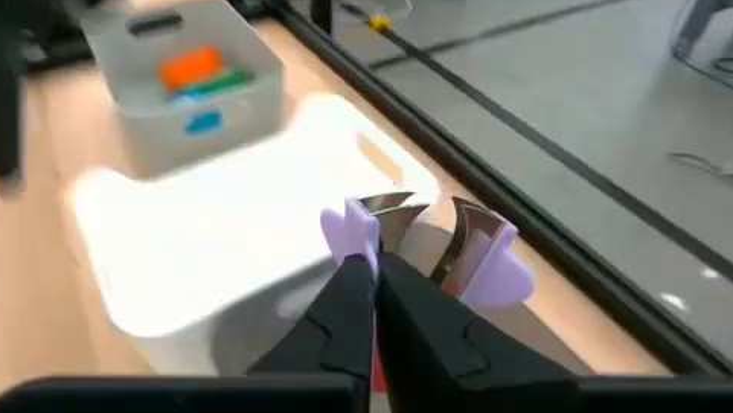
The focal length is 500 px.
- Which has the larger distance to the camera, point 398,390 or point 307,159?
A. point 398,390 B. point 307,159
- B
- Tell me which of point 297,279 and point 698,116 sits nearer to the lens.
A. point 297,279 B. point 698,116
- A
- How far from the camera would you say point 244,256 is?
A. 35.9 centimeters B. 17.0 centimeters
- A
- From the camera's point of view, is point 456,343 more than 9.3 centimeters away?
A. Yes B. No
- B
